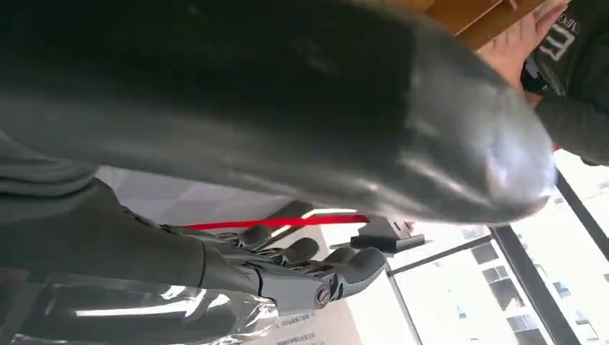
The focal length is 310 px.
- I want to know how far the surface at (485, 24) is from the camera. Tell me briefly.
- Estimated at 0.34 m.
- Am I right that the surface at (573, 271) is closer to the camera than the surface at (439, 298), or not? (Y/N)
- Y.
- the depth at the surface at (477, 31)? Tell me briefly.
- The camera is 0.35 m from the surface at (477, 31).
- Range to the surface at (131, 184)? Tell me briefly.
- The surface at (131, 184) sits about 2.16 m away.
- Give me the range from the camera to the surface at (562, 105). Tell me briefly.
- Somewhere near 0.80 m.
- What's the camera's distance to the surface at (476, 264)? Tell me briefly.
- About 3.38 m.
